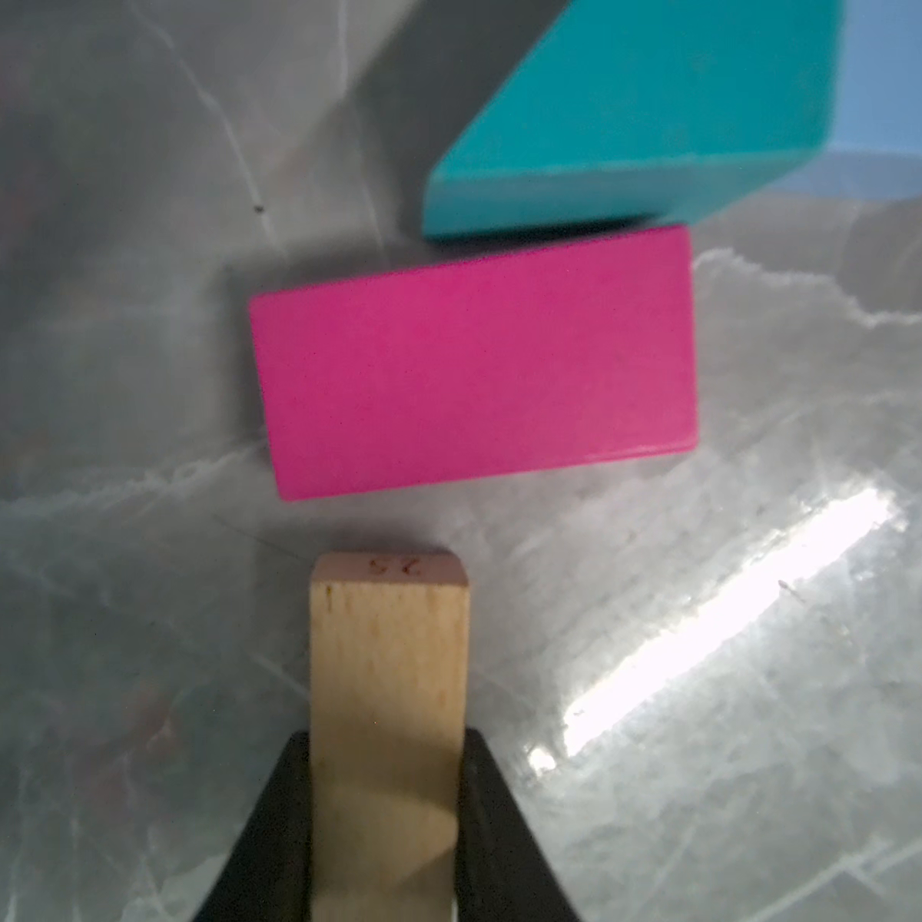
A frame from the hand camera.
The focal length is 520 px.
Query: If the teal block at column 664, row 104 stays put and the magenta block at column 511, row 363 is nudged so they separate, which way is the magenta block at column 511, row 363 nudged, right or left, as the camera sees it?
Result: left
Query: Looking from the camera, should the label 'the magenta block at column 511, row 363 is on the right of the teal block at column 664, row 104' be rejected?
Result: yes
